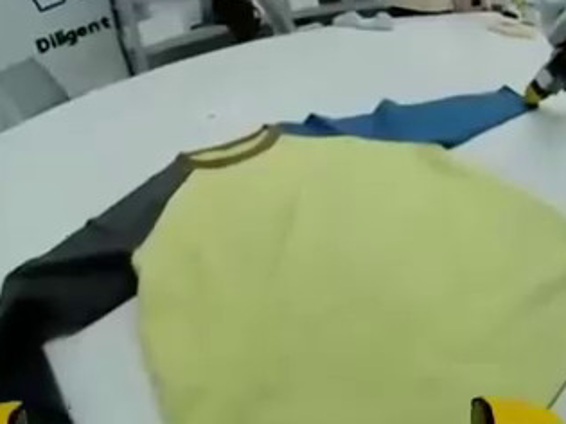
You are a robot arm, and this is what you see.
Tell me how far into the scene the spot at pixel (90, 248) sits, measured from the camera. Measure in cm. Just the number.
33.0
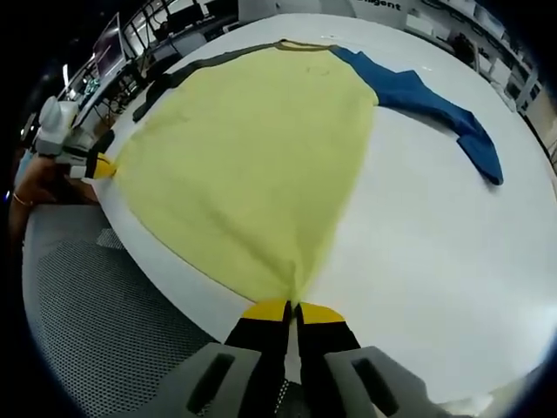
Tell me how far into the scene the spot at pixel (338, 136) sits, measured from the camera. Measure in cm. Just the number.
15.9
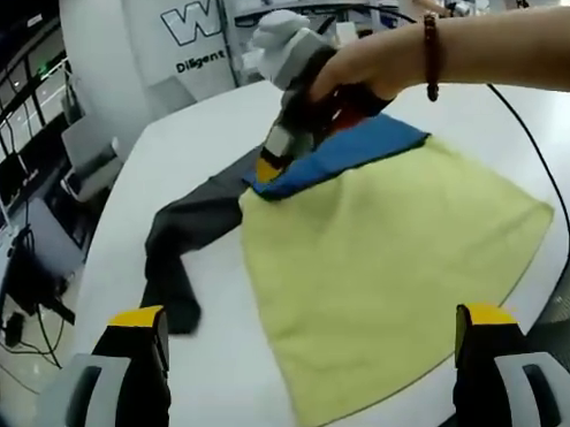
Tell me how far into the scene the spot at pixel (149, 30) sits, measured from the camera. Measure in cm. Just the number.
168.3
